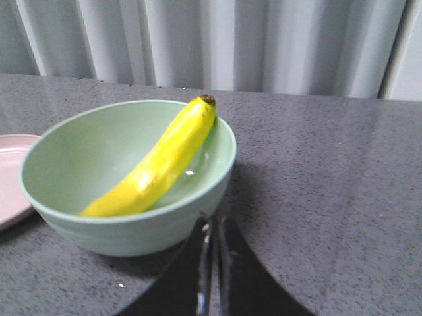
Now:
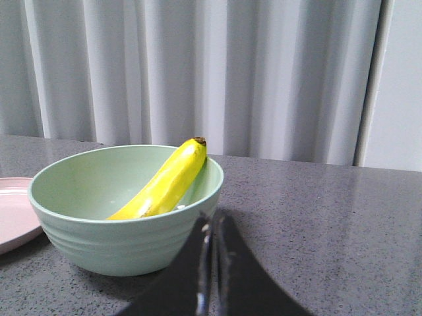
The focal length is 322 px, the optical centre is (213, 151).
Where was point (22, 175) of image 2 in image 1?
[21, 127]
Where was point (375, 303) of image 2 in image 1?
[396, 274]
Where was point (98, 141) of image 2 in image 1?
[98, 77]
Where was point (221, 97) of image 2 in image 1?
[231, 23]
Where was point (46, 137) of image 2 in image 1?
[42, 74]
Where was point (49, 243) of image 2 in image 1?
hidden
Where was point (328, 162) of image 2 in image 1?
[351, 94]
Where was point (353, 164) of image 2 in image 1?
[380, 96]
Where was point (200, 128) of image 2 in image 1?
[208, 57]
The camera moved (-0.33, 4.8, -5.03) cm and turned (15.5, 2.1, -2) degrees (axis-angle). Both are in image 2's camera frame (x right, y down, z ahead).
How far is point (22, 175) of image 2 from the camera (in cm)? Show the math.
In image 1: (21, 127)
Lens distortion: small
With the camera's turn undone = (21, 127) rotated by (-15.5, -2.1, 2) degrees = (1, 208)
Shift in y = 208 - 175 = 33 px
Pixels from centre = 208 - 151 = 57 px
Depth = (focal length × move down - pixels from centre × move ahead) / shift = (322 × 4.8 - 57 × (-5.03)) / 33 = (1545.6 - (-286.71)) / 33 = 1832.31 / 33 = 55.5 cm
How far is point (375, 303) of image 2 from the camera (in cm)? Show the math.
In image 1: (396, 274)
Lens distortion: small
With the camera's turn undone = (396, 274) rotated by (-15.5, -2.1, 2) degrees = (402, 392)
Shift in y = 392 - 303 = 89 px
Pixels from centre = 392 - 151 = 241 px
Depth = (focal length × move down - pixels from centre × move ahead) / shift = (322 × 4.8 - 241 × (-5.03)) / 89 = (1545.6 - (-1212.23)) / 89 = 2757.83 / 89 = 31.0 cm
